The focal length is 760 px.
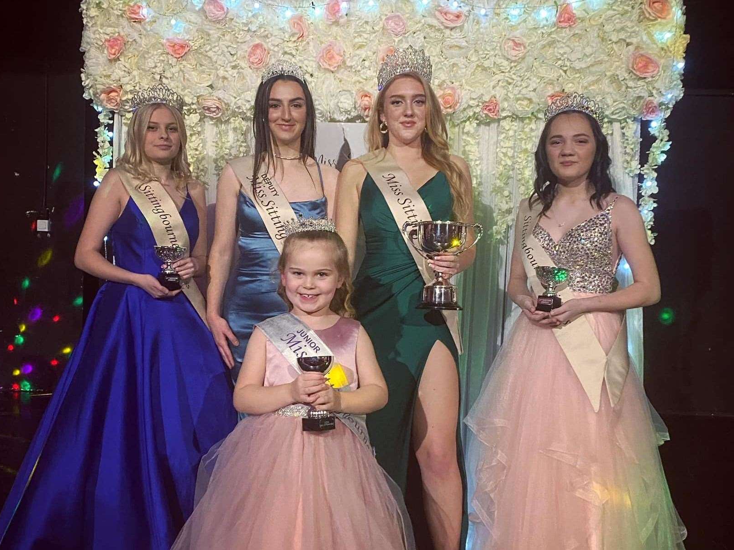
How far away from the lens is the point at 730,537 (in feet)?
9.41

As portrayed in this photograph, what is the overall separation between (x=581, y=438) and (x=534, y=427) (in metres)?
0.14

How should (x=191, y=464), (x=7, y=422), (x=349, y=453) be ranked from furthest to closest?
(x=7, y=422), (x=191, y=464), (x=349, y=453)

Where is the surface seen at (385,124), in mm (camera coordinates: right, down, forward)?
(63, -516, 2605)

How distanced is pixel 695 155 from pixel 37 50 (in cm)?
416

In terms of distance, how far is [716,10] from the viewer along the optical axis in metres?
3.95

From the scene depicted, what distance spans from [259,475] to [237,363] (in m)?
0.69

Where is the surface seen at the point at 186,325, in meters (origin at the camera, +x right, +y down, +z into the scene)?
(-0.60, 0.17, 2.52)

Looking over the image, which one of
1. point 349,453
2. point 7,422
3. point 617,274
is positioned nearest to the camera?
point 349,453

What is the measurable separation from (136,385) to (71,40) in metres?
2.98

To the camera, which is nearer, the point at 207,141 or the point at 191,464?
the point at 191,464

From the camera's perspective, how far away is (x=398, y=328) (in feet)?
8.05

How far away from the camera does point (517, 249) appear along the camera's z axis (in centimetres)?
266

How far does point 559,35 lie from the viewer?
3.06m

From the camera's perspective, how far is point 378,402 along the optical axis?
2.02 metres

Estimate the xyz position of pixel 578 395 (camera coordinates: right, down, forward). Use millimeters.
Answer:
(644, 367, 2317)

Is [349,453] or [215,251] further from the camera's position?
[215,251]

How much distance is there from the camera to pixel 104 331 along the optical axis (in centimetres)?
248

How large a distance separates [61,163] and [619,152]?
3849mm

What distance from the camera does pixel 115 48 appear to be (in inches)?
122

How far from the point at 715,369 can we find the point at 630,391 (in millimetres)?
2940

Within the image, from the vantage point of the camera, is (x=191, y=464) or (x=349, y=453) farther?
(x=191, y=464)

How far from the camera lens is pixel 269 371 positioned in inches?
80.8
